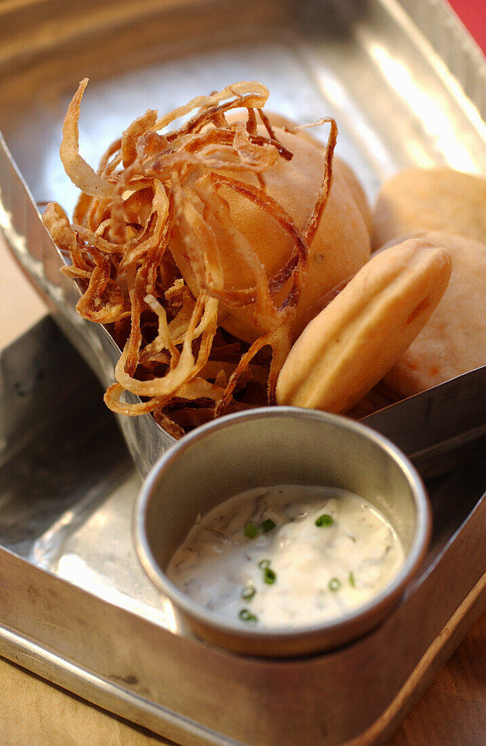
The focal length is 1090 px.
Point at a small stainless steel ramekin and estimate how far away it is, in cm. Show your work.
Location: (269, 464)
Edge pixels: (135, 519), (426, 498)
Size in the image = √((426 − 135)² + (519 − 498)²) = 292 px
True size ≈ 6.6 cm
Distance from the camera = focal length × true size ÷ size in the image = 1090 × 6.6 ÷ 292 = 24.6 cm
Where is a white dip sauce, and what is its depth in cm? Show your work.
Location: (288, 557)
Edge pixels: (167, 570), (402, 547)
Size in the image = √((402 − 167)² + (570 − 547)²) = 236 px
True size ≈ 5.2 cm
Distance from the camera = focal length × true size ÷ size in the image = 1090 × 5.2 ÷ 236 = 24.0 cm
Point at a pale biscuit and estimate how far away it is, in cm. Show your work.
Location: (365, 328)
Edge pixels: (293, 404), (440, 247)
Size in the image = √((440 − 293)² + (404 − 247)²) = 215 px
True size ≈ 4.9 cm
Distance from the camera = focal length × true size ÷ size in the image = 1090 × 4.9 ÷ 215 = 24.8 cm
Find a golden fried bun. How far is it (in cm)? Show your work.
Location: (276, 245)
Edge pixels: (219, 323), (337, 173)
Size in the image = √((337 − 219)² + (323 − 173)²) = 191 px
True size ≈ 5.0 cm
Distance from the camera = focal length × true size ÷ size in the image = 1090 × 5.0 ÷ 191 = 28.5 cm
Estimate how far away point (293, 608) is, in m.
0.226
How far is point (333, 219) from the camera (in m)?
0.291
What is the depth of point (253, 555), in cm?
24.0
